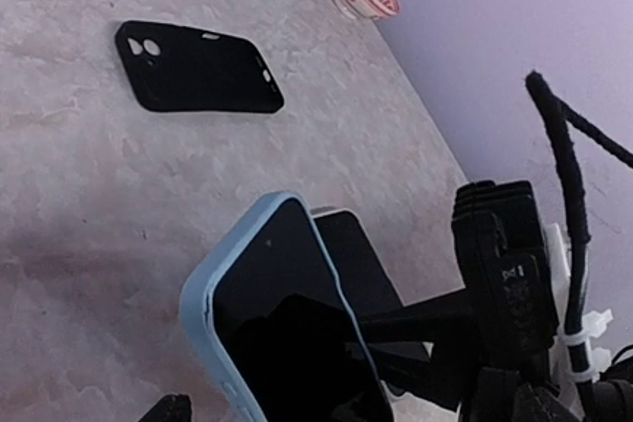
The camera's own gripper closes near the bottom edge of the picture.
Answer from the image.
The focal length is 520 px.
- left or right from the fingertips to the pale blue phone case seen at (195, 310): Left
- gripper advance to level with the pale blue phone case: 0.046m
